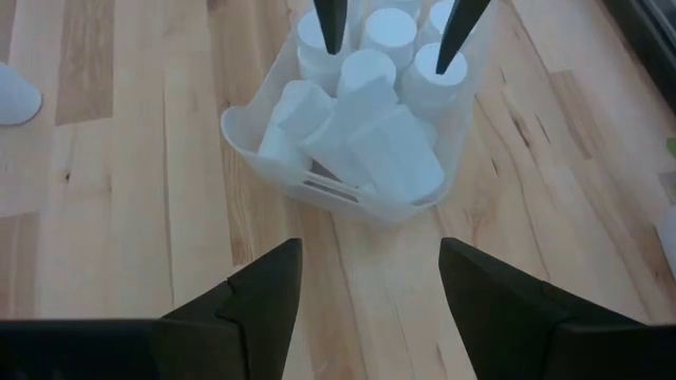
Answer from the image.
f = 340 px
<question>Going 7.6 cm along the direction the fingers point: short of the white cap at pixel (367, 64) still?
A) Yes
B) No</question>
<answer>A</answer>
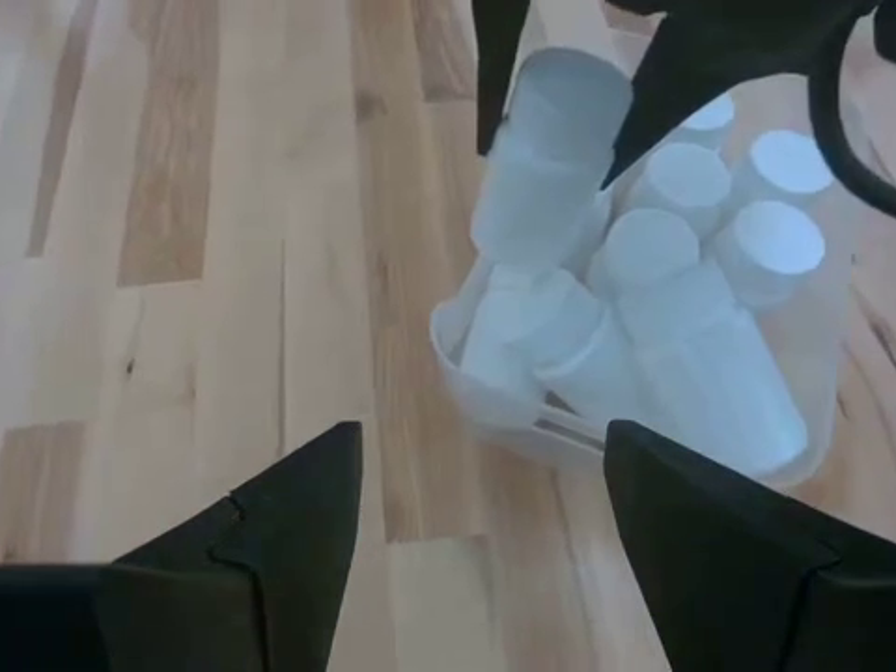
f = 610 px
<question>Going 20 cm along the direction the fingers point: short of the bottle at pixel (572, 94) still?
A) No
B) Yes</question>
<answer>A</answer>
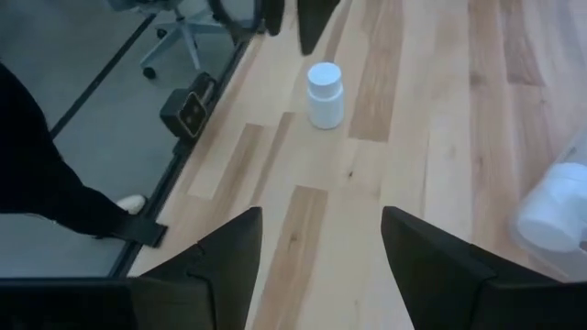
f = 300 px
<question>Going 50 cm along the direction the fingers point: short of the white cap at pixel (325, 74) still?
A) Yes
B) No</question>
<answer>B</answer>
